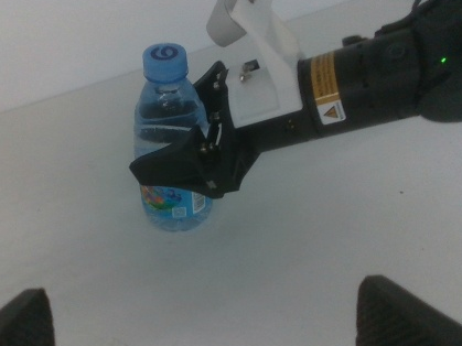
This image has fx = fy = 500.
Is the blue cap at [165, 63] on the gripper's right or left side?
1. left
2. right
1
How far must the jaws travel forward to reach the level of the blue cap at [165, 63]?
1. 80.9 centimetres
2. 143.2 centimetres
3. 45.7 centimetres
4. 25.8 centimetres
4
To point my fingers straight at the blue cap at [165, 63], up or down in my image?
1. up
2. down
1
